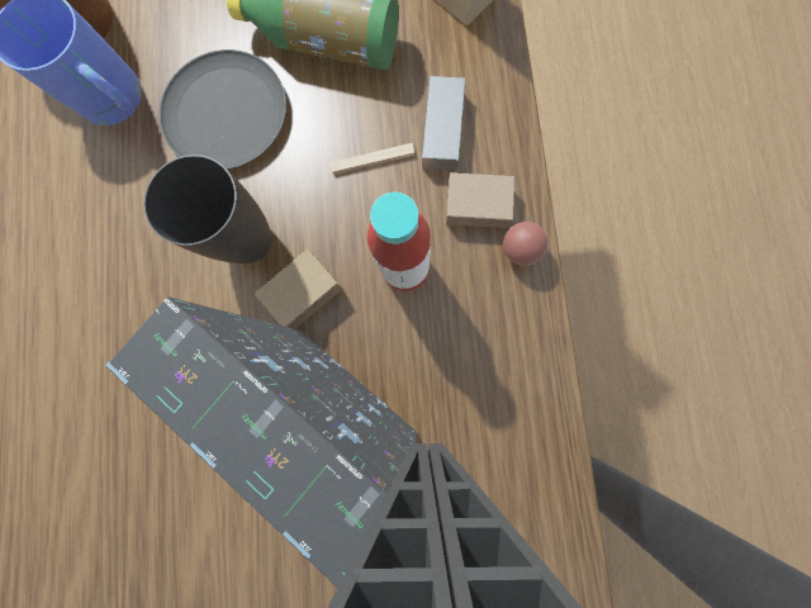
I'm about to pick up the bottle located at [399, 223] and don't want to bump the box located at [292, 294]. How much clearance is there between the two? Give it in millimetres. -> 40
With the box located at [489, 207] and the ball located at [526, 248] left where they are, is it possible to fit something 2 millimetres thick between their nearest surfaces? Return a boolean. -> True
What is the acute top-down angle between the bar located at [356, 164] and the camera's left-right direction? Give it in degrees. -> 13
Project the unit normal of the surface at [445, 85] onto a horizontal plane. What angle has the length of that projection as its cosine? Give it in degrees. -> 90
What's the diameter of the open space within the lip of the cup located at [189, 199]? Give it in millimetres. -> 68
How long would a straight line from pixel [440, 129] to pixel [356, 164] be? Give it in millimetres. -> 88
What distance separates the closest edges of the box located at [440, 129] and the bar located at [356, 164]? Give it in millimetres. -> 9
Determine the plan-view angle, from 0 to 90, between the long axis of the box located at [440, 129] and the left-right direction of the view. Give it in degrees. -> 85
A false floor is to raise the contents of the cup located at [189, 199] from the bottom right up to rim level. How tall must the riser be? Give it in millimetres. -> 107
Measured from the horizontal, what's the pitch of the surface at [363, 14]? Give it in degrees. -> 19
